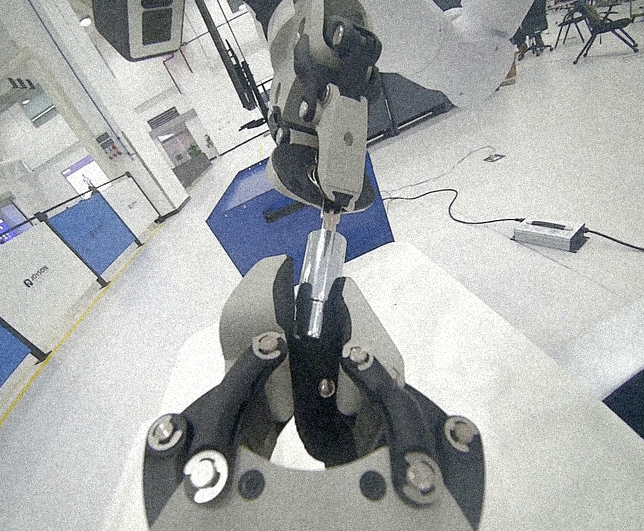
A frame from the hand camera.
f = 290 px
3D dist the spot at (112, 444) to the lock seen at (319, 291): 1.81 m
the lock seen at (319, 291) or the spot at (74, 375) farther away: the spot at (74, 375)
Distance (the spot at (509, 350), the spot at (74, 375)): 2.84 m
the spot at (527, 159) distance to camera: 2.03 m
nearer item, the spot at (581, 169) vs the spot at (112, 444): the spot at (112, 444)
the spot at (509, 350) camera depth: 0.35 m
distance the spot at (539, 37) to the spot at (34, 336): 8.09 m
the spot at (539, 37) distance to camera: 4.58 m
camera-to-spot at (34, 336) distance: 2.57 m
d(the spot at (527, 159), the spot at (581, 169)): 0.40 m
